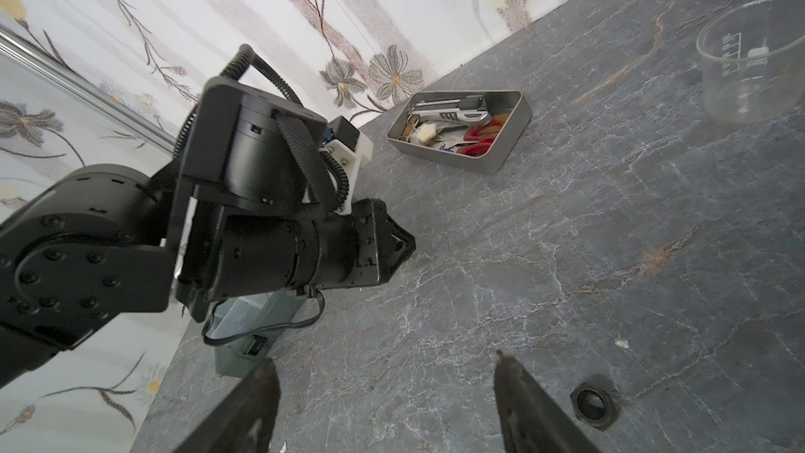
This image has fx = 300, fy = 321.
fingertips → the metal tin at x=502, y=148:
28.0cm.
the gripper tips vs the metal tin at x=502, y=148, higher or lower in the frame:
Lower.
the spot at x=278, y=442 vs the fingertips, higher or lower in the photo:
Lower.
